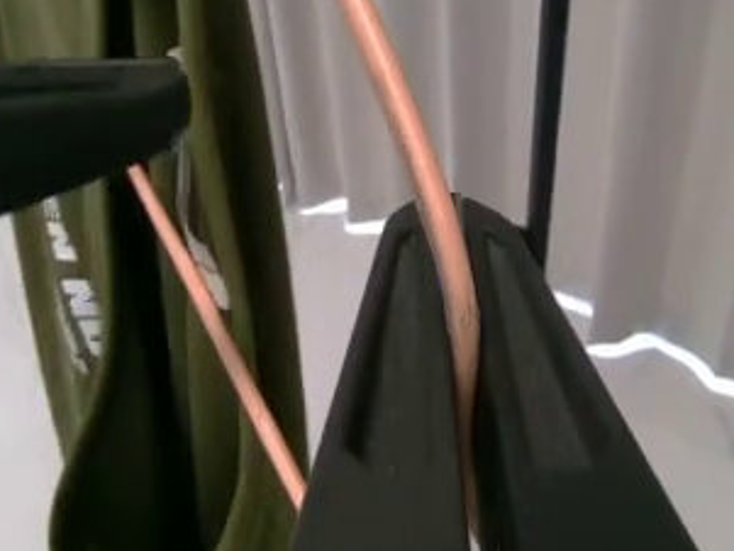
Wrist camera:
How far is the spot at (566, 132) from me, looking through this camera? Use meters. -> 1.52
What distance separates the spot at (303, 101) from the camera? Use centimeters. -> 194
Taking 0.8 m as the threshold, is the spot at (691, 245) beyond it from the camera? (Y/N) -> Y.
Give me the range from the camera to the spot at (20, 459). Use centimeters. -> 152
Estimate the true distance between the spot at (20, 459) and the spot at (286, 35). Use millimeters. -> 1087
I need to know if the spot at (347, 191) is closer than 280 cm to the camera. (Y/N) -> Y.
